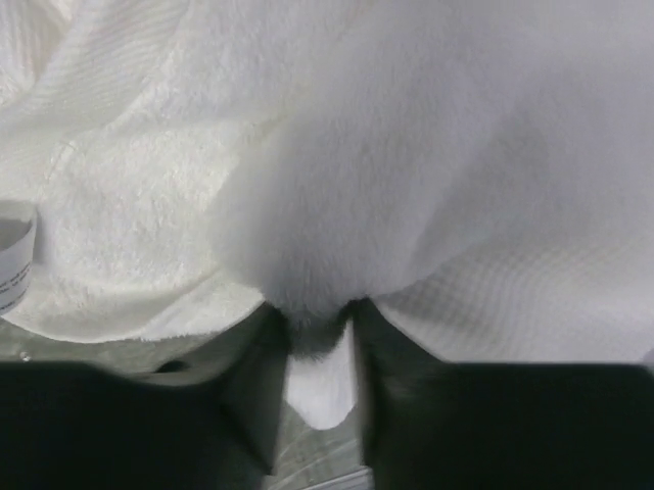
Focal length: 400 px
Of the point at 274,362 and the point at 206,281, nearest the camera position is the point at 274,362.
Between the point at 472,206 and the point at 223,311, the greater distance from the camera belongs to the point at 223,311.
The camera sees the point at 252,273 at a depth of 13 cm.
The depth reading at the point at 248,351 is 8 cm.
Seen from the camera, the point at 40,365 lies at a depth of 3 cm.
